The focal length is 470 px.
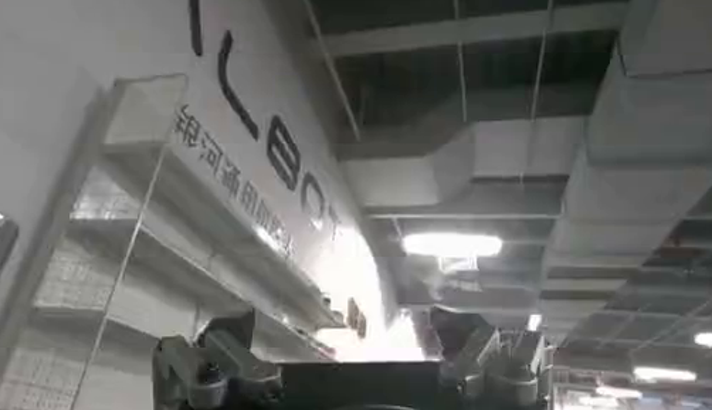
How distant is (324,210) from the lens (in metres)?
4.45

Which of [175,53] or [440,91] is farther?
[440,91]

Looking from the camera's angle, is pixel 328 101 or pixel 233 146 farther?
pixel 328 101

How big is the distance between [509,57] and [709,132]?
1.58m

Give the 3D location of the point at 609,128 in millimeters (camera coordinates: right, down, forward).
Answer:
(1933, -586, 3711)

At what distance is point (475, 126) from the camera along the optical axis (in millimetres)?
4506

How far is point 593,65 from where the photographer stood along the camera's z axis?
4.09m

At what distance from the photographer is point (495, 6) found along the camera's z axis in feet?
11.38

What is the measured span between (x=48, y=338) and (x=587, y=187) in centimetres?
444.2

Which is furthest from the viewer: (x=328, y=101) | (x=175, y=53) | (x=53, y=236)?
(x=328, y=101)

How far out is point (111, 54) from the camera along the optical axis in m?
1.92

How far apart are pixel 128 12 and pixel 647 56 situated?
3.02 m

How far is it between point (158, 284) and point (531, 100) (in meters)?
3.58

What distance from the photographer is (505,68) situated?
4.30 m

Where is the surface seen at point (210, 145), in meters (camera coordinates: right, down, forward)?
(-0.831, -0.339, 2.634)

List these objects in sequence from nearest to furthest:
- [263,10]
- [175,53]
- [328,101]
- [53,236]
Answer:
[53,236] → [175,53] → [263,10] → [328,101]

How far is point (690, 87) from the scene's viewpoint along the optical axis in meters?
3.23

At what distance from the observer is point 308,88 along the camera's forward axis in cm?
413.8

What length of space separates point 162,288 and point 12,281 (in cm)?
77.6

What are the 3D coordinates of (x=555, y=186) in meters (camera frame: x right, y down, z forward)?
(2.188, -0.202, 5.315)

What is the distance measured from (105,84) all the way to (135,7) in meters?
0.43

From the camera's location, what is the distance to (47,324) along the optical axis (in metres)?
1.46

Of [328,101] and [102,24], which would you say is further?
[328,101]
